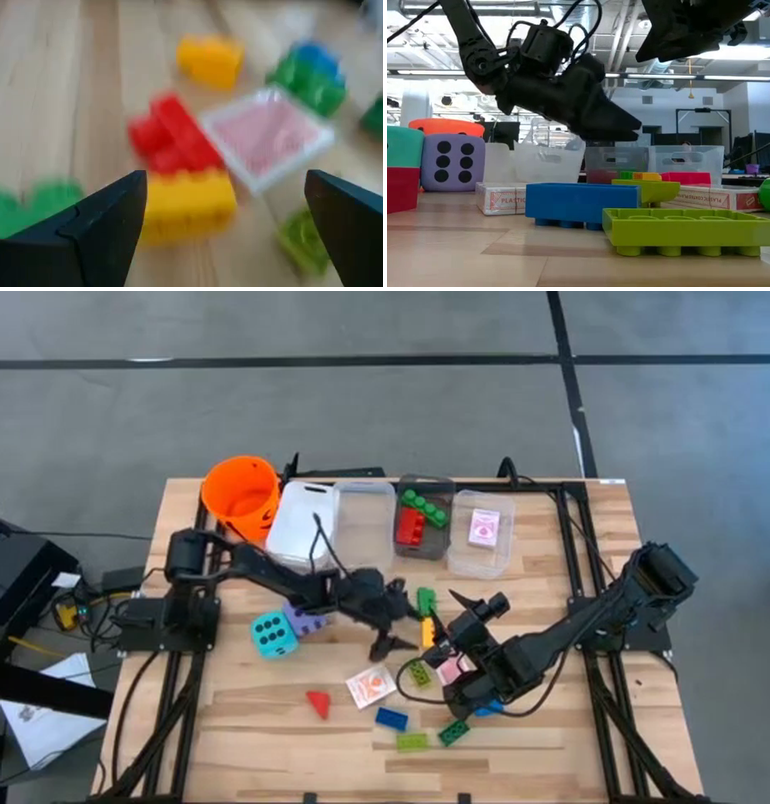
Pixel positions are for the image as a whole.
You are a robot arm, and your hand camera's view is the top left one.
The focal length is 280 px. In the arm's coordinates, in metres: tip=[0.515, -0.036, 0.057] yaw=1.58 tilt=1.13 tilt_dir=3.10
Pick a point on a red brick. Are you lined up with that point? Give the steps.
Red brick: pixel (171, 137)
Going straight down, the gripper lands at: (211, 250)
Error right in the image ~ -0.028 m
Error up in the image ~ 0.053 m
Image right, in the arm's axes = (cos(yaw), sin(yaw)) = (cos(1.58), sin(1.58)) = (-0.009, 1.000)
Image up, in the arm's axes = (-sin(yaw), cos(yaw)) = (-1.000, -0.009)
Move = error right * image right + error up * image up = -0.028 * (-0.009, 1.000) + 0.053 * (-1.000, -0.009) = (-0.053, -0.028) m
New position = tip + move = (0.515, -0.036) + (-0.053, -0.028) = (0.462, -0.064) m
Length of the move = sqrt((-0.053)**2 + (-0.028)**2) = 0.060 m
Lined up (within 0.02 m)? 0.060 >= 0.02, so no
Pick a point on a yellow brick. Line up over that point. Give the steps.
Yellow brick: pixel (187, 203)
Going straight down, the gripper lands at: (211, 250)
Error right in the image ~ -0.016 m
Error up in the image ~ 0.010 m
Image right, in the arm's axes = (cos(yaw), sin(yaw)) = (cos(1.58), sin(1.58)) = (-0.009, 1.000)
Image up, in the arm's axes = (-sin(yaw), cos(yaw)) = (-1.000, -0.009)
Move = error right * image right + error up * image up = -0.016 * (-0.009, 1.000) + 0.010 * (-1.000, -0.009) = (-0.010, -0.016) m
New position = tip + move = (0.515, -0.036) + (-0.010, -0.016) = (0.505, -0.052) m
Length of the move = sqrt((-0.010)**2 + (-0.016)**2) = 0.019 m
Lined up already (within 0.02 m)? 0.019 < 0.02, so yes
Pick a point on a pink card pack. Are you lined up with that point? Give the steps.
Pink card pack: pixel (265, 137)
Going straight down, the gripper lands at: (211, 250)
Error right in the image ~ 0.037 m
Error up in the image ~ 0.073 m
Image right, in the arm's axes = (cos(yaw), sin(yaw)) = (cos(1.58), sin(1.58)) = (-0.009, 1.000)
Image up, in the arm's axes = (-sin(yaw), cos(yaw)) = (-1.000, -0.009)
Move = error right * image right + error up * image up = 0.037 * (-0.009, 1.000) + 0.073 * (-1.000, -0.009) = (-0.073, 0.036) m
New position = tip + move = (0.515, -0.036) + (-0.073, 0.036) = (0.442, 0.000) m
Length of the move = sqrt((-0.073)**2 + 0.036**2) = 0.081 m
Lined up (within 0.02 m)? 0.081 >= 0.02, so no
